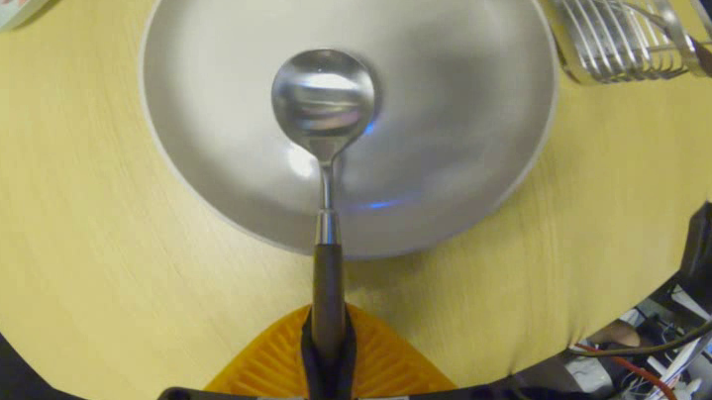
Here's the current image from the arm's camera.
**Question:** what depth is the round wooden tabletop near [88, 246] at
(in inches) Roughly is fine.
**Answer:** 7 in, roughly.

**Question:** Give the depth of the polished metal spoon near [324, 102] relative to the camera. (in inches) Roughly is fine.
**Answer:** I'd estimate 6 in.

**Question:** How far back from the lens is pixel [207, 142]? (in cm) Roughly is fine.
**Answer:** Roughly 15 cm.

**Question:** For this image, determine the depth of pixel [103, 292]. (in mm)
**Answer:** The camera is 185 mm from pixel [103, 292].

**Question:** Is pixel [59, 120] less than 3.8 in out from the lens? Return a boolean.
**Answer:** false

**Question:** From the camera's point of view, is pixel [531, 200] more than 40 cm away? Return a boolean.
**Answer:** false

